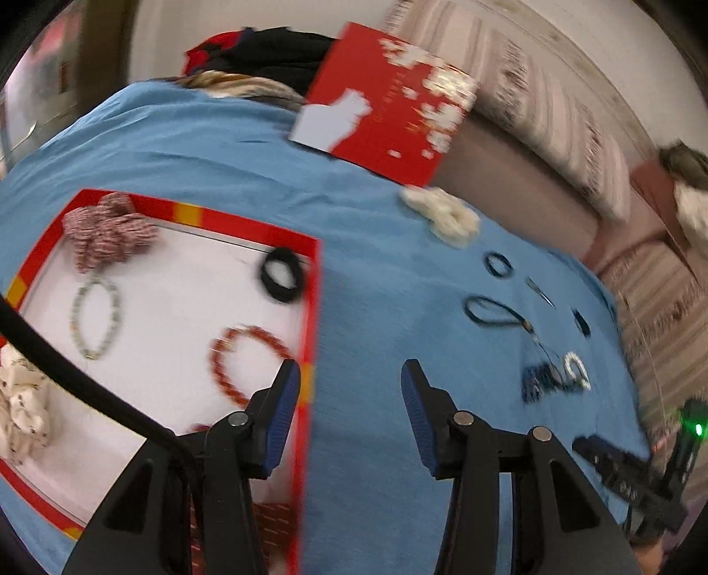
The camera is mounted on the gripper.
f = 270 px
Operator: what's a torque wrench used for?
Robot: it's used to tighten bolts or nuts to a specific torque.
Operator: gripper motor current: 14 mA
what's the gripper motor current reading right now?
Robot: the gripper motor current is 14 mA.
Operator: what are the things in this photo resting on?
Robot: they're on a surface covered with blue fabric, which looks like a bed or sofa.
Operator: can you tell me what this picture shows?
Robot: it shows black gripper fingers over a blue cloth with scrunchies, bracelets and hair ties scattered around, some of them inside a shallow box.
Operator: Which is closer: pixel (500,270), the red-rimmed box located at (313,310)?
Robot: The red-rimmed box located at (313,310) is in front.
